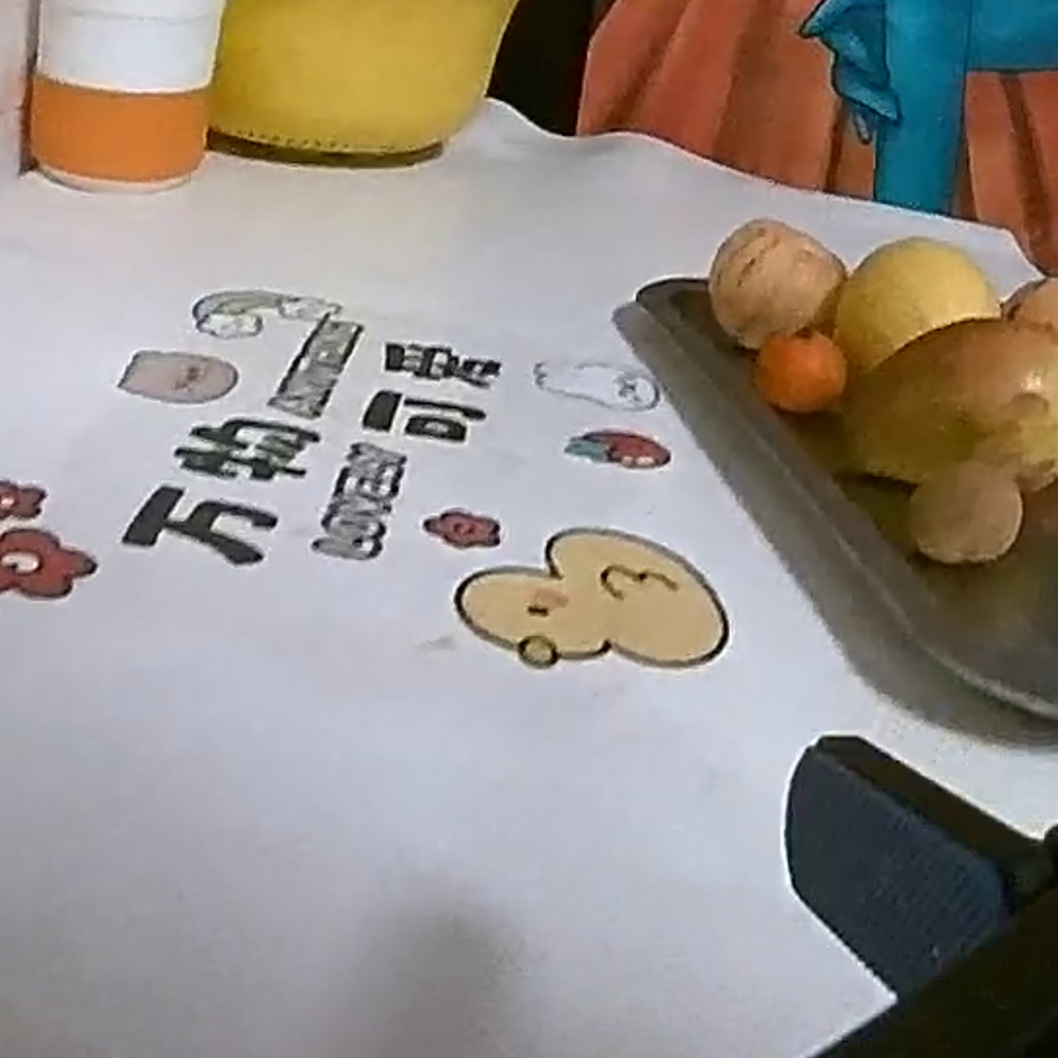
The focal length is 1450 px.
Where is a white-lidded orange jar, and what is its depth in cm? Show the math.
Location: (123, 10)
Opposite edges: (34, 50), (214, 63)
Size in the image = √((214 - 34)² + (63 - 50)²) = 180 px
Real size ≈ 7.7 cm
Depth = focal length × real size / size in the image = 1450 × 7.7 / 180 = 62.0 cm
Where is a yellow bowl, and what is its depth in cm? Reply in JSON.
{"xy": [329, 63], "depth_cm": 65.7}
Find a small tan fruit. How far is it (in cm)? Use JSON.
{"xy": [967, 510], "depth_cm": 33.9}
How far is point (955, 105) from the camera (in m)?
1.023
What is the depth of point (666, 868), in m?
0.229
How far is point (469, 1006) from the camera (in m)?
0.195
